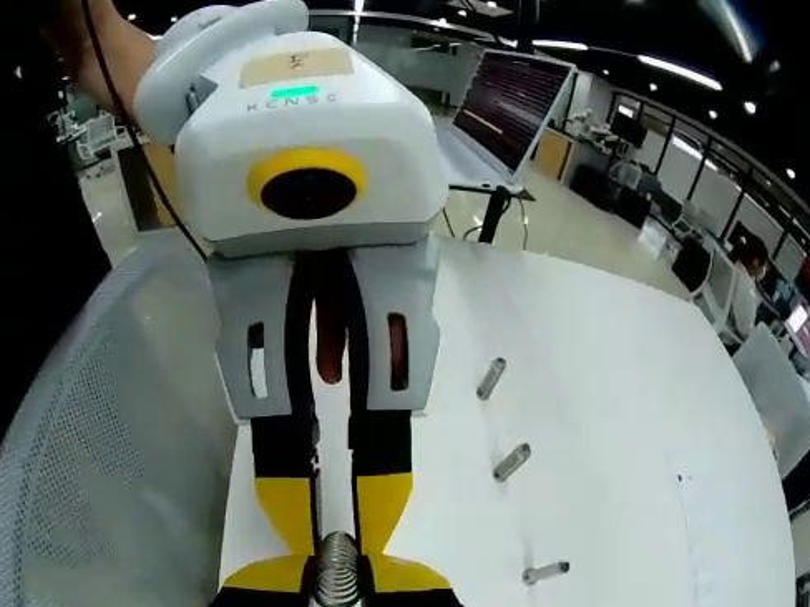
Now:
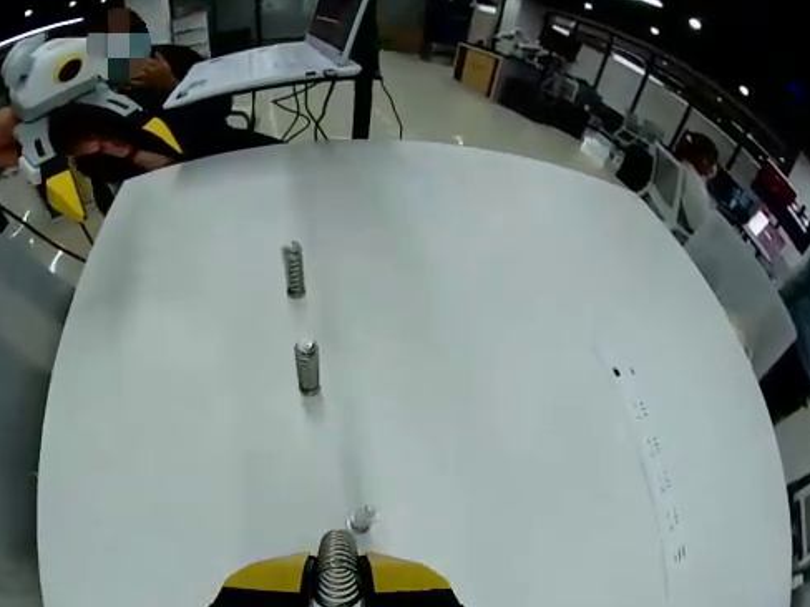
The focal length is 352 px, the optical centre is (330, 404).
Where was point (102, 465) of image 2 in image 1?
hidden
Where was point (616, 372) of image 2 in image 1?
[679, 477]
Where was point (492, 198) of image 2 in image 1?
[600, 321]
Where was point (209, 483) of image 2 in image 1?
[424, 543]
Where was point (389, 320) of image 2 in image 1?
[544, 428]
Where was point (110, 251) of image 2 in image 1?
hidden
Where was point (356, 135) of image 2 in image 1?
[482, 237]
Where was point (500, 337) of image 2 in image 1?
[610, 448]
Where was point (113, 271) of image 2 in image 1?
hidden
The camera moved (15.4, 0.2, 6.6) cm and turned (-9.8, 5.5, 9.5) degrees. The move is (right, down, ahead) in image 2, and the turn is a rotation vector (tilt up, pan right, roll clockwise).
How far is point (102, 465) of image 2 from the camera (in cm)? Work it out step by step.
Match in image 1: hidden, so can't triangulate
Depth by eye: about 23.9 cm
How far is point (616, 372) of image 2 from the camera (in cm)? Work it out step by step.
Match in image 1: (679, 477)
Lens distortion: too large to triangulate
Depth by eye: about 28.8 cm
